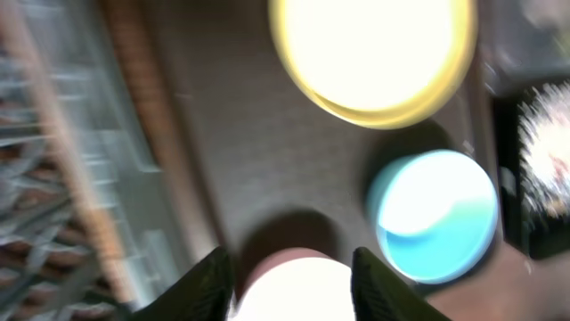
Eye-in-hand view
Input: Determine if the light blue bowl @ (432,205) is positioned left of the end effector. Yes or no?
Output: no
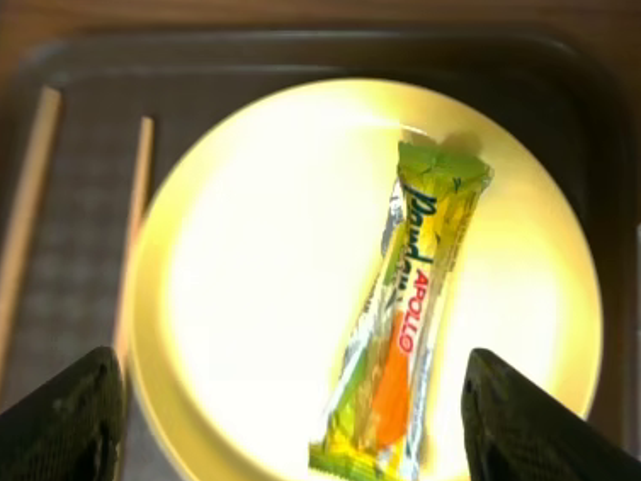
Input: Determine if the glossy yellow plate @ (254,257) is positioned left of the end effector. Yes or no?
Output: yes
